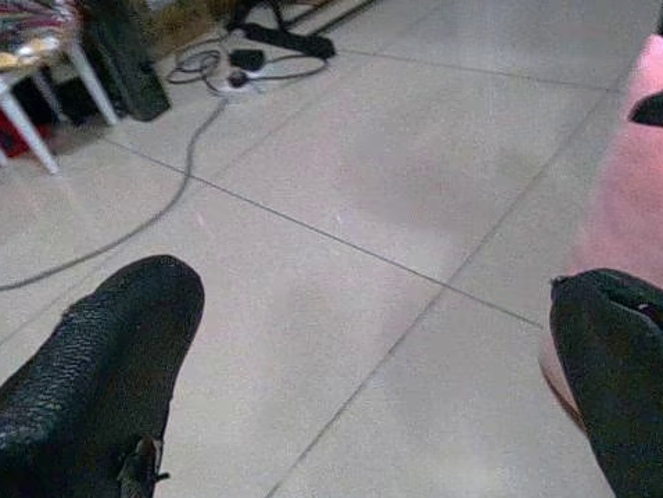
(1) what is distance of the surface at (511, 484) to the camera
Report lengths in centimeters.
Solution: 61.0 centimeters
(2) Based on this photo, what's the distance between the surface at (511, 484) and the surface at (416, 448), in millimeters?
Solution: 109 millimeters
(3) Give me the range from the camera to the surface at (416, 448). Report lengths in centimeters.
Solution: 66.7 centimeters
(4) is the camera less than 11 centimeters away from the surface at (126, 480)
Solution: yes
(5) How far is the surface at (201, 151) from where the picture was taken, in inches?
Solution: 48.9 inches
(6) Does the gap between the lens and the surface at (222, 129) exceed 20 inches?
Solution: yes
